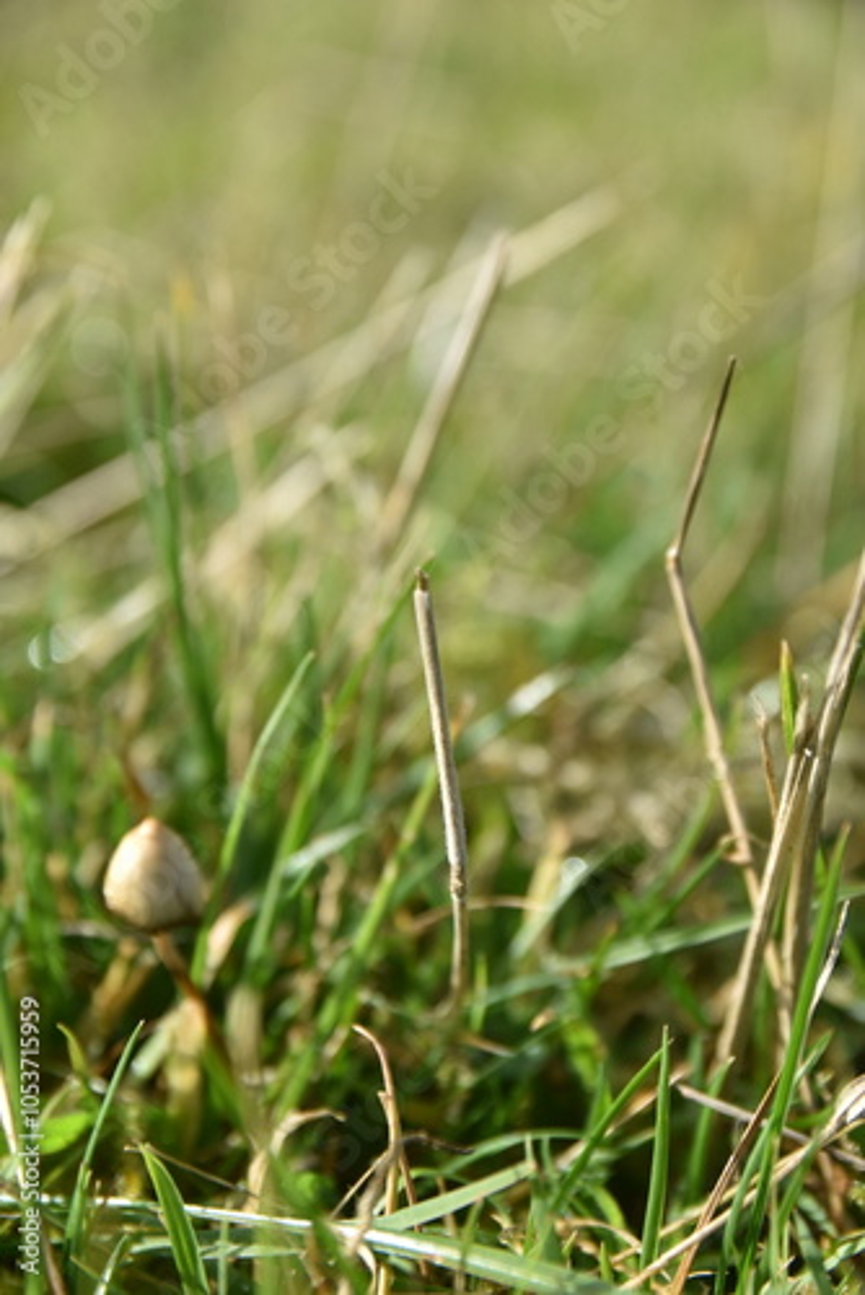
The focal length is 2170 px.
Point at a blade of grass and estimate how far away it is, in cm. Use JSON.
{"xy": [174, 563], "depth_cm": 27.9}
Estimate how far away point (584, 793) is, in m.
0.32
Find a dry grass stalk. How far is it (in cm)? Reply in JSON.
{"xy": [703, 669], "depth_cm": 24.8}
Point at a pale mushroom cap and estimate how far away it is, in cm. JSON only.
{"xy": [154, 879], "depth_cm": 23.6}
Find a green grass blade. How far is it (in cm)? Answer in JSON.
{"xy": [89, 1156], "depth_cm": 21.7}
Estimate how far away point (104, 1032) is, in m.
0.26
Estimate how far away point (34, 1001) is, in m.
0.25
